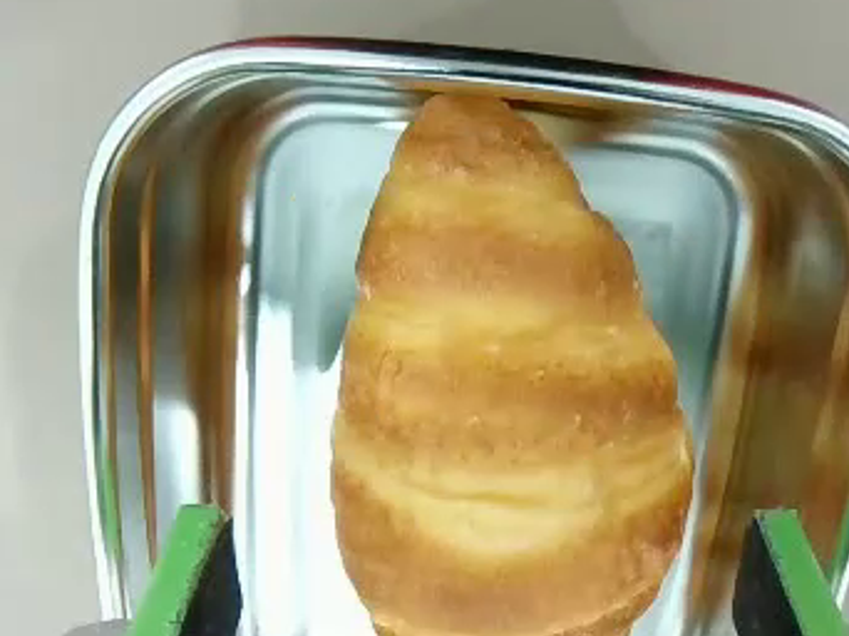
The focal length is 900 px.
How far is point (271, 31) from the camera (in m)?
0.172
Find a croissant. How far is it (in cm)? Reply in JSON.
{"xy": [512, 465], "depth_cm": 14.0}
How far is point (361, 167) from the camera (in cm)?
17.5
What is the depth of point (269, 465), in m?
0.191
